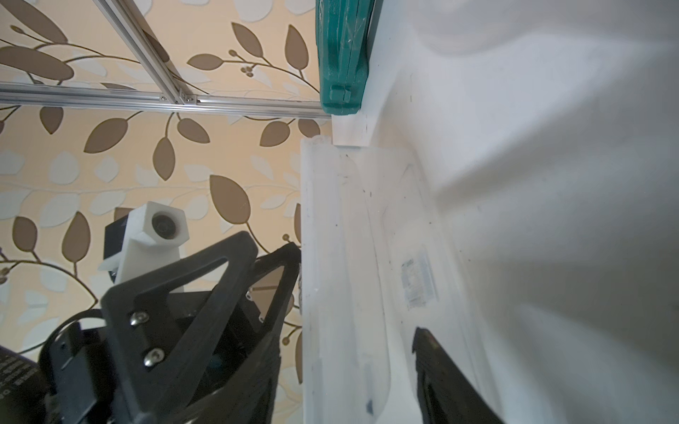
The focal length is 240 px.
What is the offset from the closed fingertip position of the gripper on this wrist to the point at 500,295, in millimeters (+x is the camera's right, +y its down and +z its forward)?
(64, -17, 4)

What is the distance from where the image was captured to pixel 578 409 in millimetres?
71

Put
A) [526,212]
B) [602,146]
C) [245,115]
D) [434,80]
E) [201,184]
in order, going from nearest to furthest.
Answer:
[602,146], [526,212], [434,80], [201,184], [245,115]

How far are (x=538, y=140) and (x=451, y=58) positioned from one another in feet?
0.225

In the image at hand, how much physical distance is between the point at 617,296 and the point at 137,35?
2.321 ft

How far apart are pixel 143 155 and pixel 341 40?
64.7 cm

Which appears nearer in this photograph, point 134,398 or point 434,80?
point 134,398

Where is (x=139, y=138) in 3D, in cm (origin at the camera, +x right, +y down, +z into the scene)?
(-54.3, -17.2, 62.7)

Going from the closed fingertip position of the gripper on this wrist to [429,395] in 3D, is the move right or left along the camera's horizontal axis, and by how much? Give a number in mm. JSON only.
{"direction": "right", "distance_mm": 30}

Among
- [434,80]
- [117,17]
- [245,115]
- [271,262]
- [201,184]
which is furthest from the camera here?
[245,115]

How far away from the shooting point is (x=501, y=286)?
9.8 centimetres

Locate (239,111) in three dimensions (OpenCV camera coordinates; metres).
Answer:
(-0.301, -0.262, 0.683)

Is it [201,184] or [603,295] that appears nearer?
[603,295]

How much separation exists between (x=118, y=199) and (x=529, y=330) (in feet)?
2.640

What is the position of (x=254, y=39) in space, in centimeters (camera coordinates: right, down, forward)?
(-19.1, -33.6, 50.6)

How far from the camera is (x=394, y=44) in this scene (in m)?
0.198

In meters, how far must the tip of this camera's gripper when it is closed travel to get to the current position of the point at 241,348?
0.084

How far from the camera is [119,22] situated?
0.436 metres

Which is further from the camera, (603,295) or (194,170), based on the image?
(194,170)

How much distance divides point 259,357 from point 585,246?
10.4 centimetres

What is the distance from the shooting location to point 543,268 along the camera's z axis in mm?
80

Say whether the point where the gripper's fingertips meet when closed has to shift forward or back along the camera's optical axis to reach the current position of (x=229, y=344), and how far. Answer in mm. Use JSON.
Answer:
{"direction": "forward", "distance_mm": 47}

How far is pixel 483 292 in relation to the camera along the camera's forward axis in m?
0.107

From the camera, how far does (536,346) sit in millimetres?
84

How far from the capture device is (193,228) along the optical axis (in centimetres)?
60.3

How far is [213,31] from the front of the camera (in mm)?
483

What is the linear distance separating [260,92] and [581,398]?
752 mm
